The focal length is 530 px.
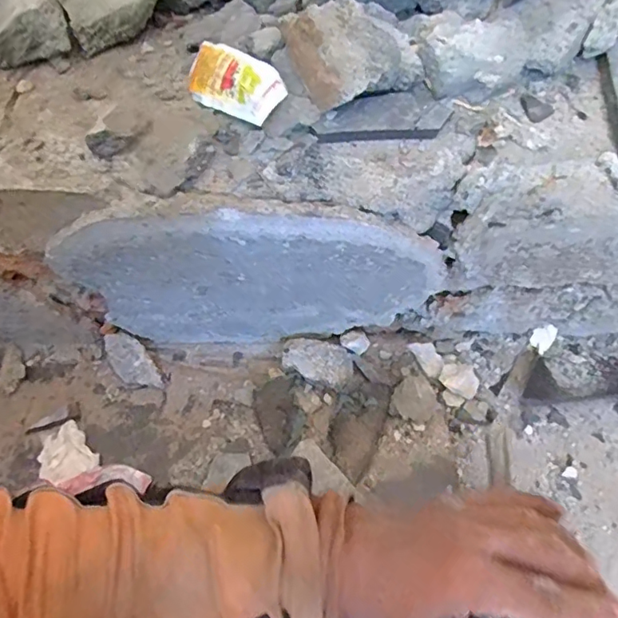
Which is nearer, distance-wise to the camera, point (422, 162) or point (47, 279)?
point (422, 162)

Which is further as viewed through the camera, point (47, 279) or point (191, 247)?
point (47, 279)

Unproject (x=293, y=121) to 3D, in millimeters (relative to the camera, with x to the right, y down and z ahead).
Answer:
(-9, -112, 316)

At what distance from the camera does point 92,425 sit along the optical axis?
0.415 m

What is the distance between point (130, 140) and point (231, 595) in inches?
10.29

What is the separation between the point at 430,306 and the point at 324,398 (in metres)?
0.111

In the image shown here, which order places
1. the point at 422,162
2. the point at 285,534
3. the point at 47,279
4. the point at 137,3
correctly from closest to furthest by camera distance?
the point at 285,534 < the point at 422,162 < the point at 137,3 < the point at 47,279

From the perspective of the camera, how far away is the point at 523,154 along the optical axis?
0.314 metres

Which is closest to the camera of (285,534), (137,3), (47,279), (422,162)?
(285,534)

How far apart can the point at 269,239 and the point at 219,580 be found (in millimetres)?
193

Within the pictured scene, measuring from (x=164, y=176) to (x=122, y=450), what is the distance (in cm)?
21.8

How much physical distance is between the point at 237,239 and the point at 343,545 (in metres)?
0.184

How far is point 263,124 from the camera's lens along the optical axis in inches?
12.30

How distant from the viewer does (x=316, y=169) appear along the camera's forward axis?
0.314 m

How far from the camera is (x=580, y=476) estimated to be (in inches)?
15.65

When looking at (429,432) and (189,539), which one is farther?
(429,432)

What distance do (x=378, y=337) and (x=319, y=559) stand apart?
21.3 cm

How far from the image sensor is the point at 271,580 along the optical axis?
10.94 inches

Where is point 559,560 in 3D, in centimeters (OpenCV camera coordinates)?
(12.6, 12.6, 26.6)

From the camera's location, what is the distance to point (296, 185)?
312mm

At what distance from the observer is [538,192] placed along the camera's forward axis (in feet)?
1.008

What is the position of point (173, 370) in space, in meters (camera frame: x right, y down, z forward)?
(-0.112, 0.050, 0.437)

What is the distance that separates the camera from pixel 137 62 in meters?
0.355
